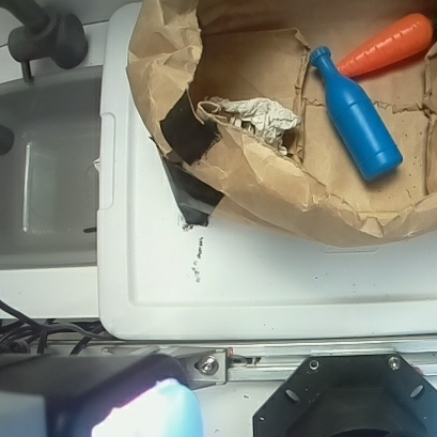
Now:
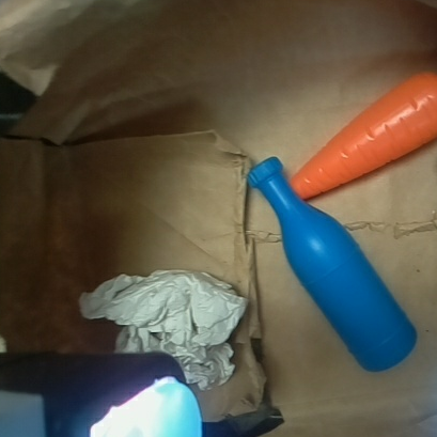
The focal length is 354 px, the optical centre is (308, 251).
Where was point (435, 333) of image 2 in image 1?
[415, 176]
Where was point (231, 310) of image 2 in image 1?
[293, 117]
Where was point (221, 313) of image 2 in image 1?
[288, 116]
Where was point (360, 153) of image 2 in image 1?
[377, 52]
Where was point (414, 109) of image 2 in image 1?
[409, 29]
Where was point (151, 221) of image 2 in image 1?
[243, 84]
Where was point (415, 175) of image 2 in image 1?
[407, 78]
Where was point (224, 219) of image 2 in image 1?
[289, 87]
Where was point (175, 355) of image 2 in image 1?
[256, 135]
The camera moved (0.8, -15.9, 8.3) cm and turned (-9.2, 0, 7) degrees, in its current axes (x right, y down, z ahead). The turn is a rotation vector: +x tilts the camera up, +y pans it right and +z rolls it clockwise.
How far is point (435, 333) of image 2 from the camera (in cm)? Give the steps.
Same point in image 1: (415, 176)
Lens distortion: small
Without the rotation = (415, 176) rotated by (9.2, 0, -7) degrees = (407, 101)
Disparity in y = 101 - 333 = -232 px
Pixels from centre = 101 - 251 = -150 px
Depth = (focal length × move down - pixels from centre × move ahead) / disparity = (354 × (-15.9) - (-150) × 8.3) / (-232) = (-5628.6 - (-1245)) / (-232) = -4383.6 / (-232) = 18.9 cm
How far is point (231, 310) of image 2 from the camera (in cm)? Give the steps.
Same point in image 1: (293, 117)
Lens distortion: small
Without the rotation = (293, 117) rotated by (9.2, 0, -7) degrees = (271, 50)
Disparity in y = 50 - 310 = -260 px
Pixels from centre = 50 - 251 = -201 px
Depth = (focal length × move down - pixels from centre × move ahead) / disparity = (354 × (-15.9) - (-201) × 8.3) / (-260) = (-5628.6 - (-1668.3)) / (-260) = -3960.3 / (-260) = 15.2 cm
